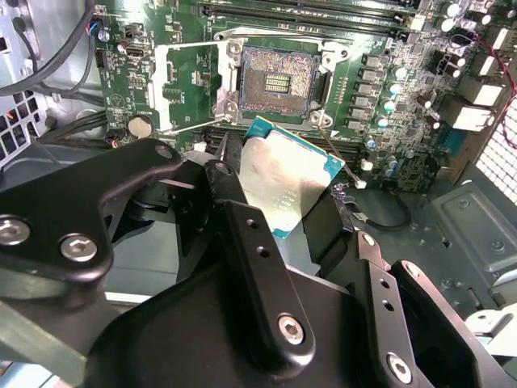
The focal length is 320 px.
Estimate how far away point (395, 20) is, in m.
0.225
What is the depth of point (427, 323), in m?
0.093
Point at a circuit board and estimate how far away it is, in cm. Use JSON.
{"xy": [365, 72], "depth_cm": 24.5}
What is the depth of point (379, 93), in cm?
25.8
